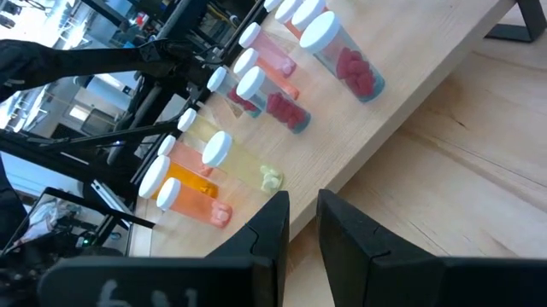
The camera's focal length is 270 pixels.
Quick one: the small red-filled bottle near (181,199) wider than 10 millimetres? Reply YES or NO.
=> YES.
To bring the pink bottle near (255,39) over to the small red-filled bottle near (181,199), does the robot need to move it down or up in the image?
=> Down.
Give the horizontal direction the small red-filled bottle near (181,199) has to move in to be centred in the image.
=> Right.
